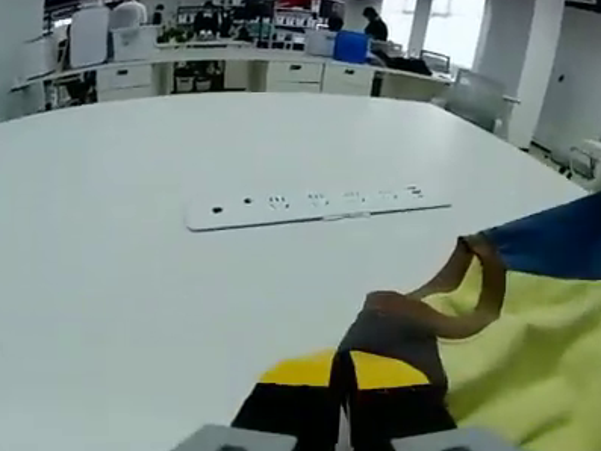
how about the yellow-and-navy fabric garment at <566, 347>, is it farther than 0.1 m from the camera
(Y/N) Y
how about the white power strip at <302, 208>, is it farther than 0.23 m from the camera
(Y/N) Y
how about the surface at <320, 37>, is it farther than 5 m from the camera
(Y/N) N
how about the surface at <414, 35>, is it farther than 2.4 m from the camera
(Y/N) Y
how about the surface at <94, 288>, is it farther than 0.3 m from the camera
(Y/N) N
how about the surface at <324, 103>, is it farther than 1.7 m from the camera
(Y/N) N
